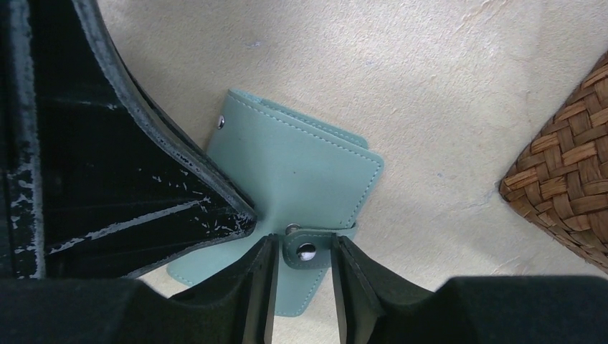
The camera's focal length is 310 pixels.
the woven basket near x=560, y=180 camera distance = 14.3 cm
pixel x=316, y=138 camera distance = 14.3 cm
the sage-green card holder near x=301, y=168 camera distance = 14.8 cm
